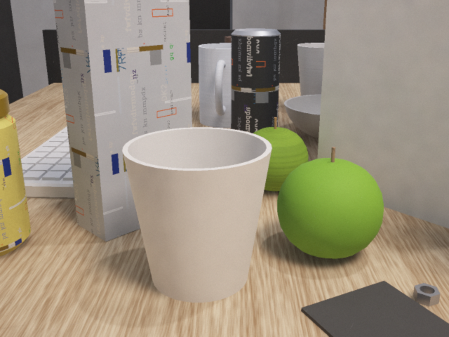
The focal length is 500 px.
<question>Kindly provide the distance between the can at [255, 78] and the cup at [198, 207]. Give it in cm.</question>
<answer>29.2 cm</answer>
<question>Distance between the nut at [426, 294] and the spot at pixel [68, 174] please
Give it in cm.</question>
<answer>31.3 cm</answer>
<question>Tell me the distance from the viewpoint to the nut at [426, 294]. Give it in cm.</question>
<answer>29.0 cm</answer>
<question>Need depth of the cup at [198, 207] from the camera. Give it in cm.</question>
<answer>26.5 cm</answer>
